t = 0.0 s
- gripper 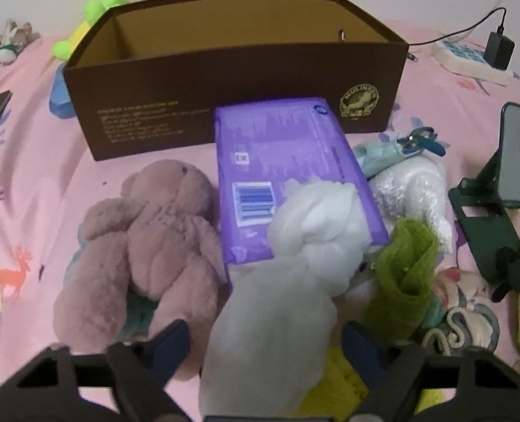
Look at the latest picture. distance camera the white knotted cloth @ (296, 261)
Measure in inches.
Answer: 5.9
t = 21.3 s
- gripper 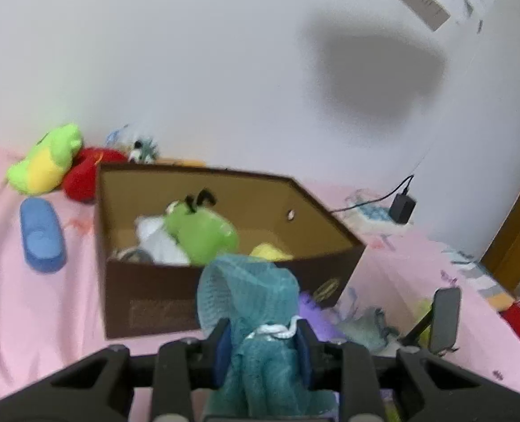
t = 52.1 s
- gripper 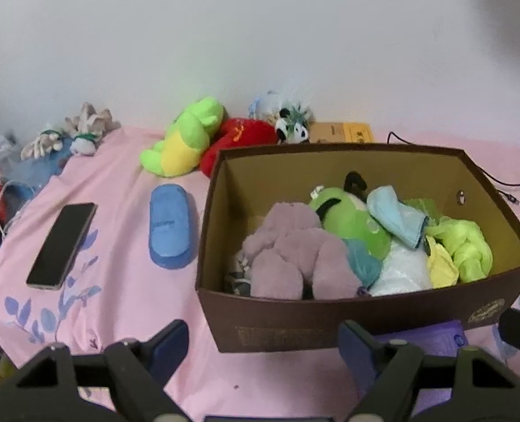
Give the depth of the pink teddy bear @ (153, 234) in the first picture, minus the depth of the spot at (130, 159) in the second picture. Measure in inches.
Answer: -16.0
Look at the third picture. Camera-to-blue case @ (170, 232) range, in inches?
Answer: 16.2
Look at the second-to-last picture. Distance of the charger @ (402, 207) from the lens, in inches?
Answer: 28.4
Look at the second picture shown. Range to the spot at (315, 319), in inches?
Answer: 13.1
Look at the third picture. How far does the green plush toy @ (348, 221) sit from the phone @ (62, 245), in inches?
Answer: 16.3
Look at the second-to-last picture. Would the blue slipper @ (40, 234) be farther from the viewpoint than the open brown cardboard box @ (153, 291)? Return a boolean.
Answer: true
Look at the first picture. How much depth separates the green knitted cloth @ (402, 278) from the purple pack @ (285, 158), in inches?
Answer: 2.4
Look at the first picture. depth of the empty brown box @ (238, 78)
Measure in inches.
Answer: 10.3
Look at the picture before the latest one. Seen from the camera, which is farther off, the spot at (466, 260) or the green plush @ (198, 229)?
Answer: spot at (466, 260)
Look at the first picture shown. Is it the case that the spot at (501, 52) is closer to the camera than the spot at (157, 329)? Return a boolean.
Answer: false
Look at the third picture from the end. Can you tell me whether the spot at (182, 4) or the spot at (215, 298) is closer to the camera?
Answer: spot at (215, 298)
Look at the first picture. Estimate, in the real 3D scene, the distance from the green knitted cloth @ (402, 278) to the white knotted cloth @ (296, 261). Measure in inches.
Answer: 2.6
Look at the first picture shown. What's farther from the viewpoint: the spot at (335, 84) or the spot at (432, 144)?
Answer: spot at (335, 84)
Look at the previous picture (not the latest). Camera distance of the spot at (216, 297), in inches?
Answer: 5.7
